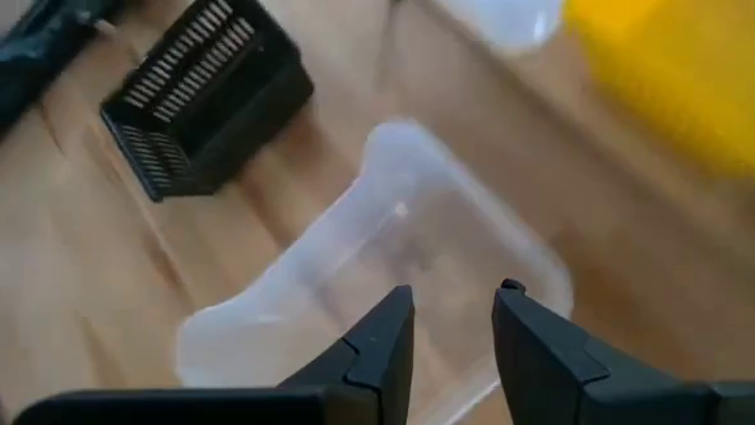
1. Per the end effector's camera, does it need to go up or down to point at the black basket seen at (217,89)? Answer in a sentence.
Aiming the end effector at the black basket seen at (217,89) requires, in the camera image, a move up.
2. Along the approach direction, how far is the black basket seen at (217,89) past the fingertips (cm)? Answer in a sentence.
Projected onto the approach axis, the distance from the fingertips to the black basket seen at (217,89) comes to 28.8 cm.
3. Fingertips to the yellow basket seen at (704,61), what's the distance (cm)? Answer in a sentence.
The yellow basket seen at (704,61) sits 25.0 cm from the gripper's fingertips.
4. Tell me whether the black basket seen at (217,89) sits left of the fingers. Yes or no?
yes
